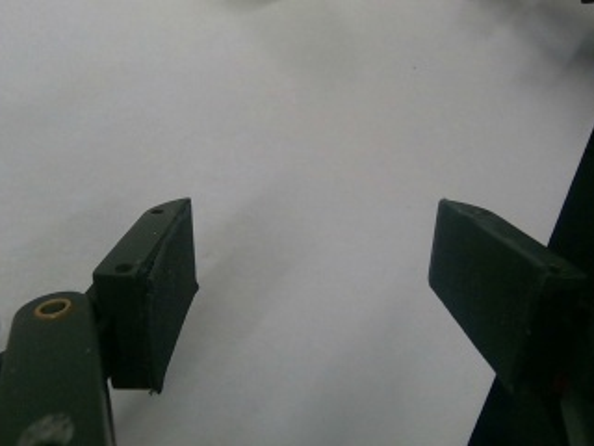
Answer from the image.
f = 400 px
From where the picture was taken, the spot at (271,23) is about 0.207m away.
The camera is separated from the spot at (271,355) by 0.137m.
Of the spot at (581,114) and the spot at (203,207), the lower depth value goes to the spot at (203,207).
Along the camera's viewing axis, the spot at (197,266) is 0.140m out.
The spot at (41,240) and the spot at (203,207) are 0.054m apart.
The spot at (271,23) and the spot at (581,114) are 0.227m apart.
In this photo, of the spot at (41,240) and the spot at (409,142), the one closer to the camera is the spot at (41,240).
Measured point to point, the spot at (409,142) and the spot at (197,266) are 0.128m apart.
